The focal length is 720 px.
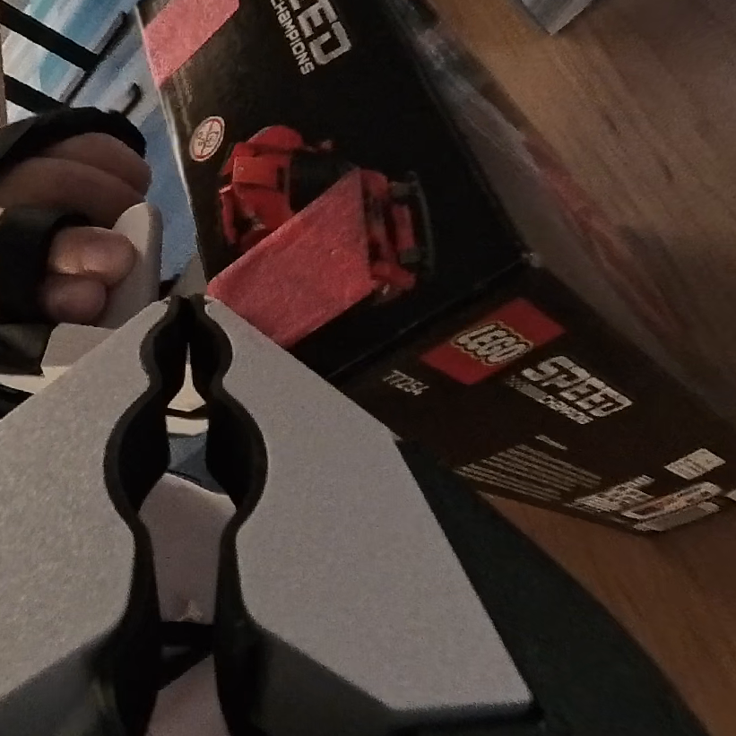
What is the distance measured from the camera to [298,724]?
70 mm

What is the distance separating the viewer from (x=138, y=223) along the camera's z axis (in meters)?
0.201

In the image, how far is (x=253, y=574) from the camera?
0.250ft

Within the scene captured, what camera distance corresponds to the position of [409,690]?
6.8cm

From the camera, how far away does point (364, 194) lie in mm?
135

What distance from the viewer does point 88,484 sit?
8.3cm

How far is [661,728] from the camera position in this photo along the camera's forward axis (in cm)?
7.1

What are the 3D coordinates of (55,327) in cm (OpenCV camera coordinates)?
(-8.7, -1.0, 18.3)

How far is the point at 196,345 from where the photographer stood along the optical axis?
0.122m

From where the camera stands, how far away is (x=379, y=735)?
6.5cm
